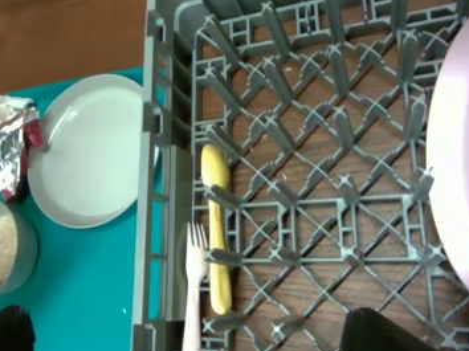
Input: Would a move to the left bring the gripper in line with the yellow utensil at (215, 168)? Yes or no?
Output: No
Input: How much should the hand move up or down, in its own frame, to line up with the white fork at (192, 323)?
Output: 21.5 cm down
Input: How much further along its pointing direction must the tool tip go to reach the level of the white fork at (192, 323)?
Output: ~22.4 cm
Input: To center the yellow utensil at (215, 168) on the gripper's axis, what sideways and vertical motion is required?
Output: 2.5 cm to the right, 9.8 cm down
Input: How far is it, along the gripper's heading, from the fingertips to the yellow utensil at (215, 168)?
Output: ~30.4 cm
